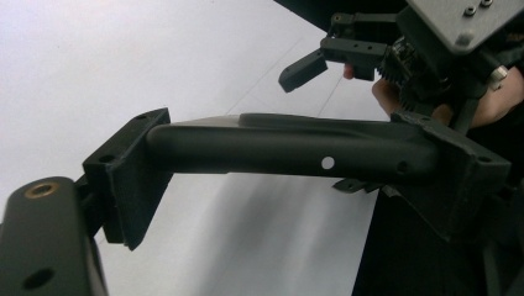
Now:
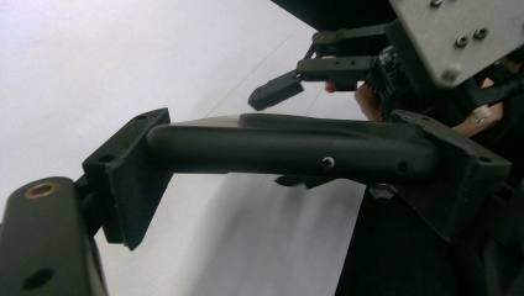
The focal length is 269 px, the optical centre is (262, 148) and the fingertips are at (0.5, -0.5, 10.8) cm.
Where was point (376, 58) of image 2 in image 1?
[390, 48]
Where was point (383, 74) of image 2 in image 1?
[399, 62]
